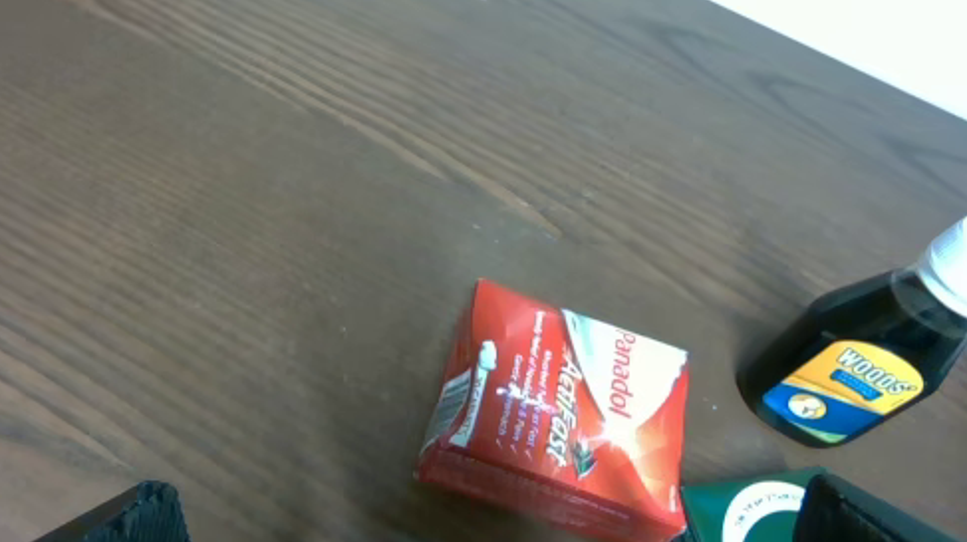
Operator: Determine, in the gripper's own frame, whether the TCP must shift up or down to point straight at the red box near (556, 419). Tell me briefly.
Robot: You'd move down.
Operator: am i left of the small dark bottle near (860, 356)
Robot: yes
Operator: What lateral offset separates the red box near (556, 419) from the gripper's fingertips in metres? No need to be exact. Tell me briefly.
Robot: Probably 0.03 m to the right.
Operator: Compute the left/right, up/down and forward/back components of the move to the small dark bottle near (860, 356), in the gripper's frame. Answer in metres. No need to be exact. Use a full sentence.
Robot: The gripper should go 0.14 m to the right, 0.05 m down and 0.13 m forward.
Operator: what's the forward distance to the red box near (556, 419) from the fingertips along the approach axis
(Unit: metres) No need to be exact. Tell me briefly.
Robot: 0.10 m from the fingertips.
